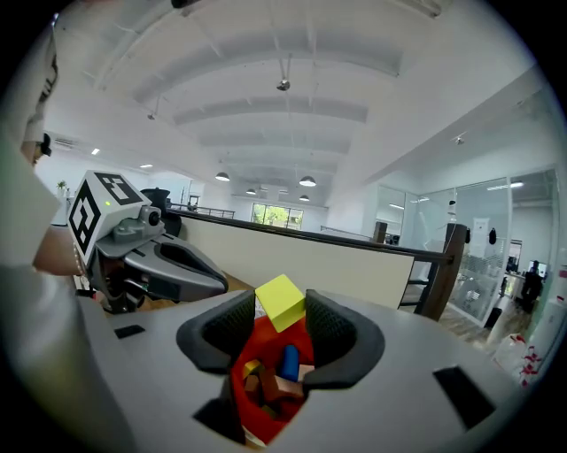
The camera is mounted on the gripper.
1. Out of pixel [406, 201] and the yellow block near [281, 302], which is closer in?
the yellow block near [281, 302]
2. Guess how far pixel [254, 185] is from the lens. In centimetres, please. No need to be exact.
595cm
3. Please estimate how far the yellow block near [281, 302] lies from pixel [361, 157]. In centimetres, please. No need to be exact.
377cm
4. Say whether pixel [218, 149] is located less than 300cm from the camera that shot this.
no
